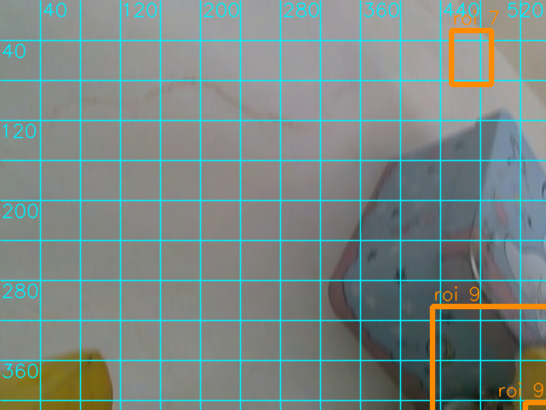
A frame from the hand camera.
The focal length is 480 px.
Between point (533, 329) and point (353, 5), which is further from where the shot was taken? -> Point (353, 5).
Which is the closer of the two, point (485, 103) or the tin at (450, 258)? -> The tin at (450, 258).
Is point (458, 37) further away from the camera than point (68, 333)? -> Yes.
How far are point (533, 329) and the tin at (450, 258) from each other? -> Approx. 5.2cm.
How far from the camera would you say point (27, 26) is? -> Approx. 16.9cm.
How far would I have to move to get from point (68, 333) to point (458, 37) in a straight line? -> Approx. 44.4cm.
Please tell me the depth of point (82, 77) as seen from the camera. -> Approx. 17.8cm.
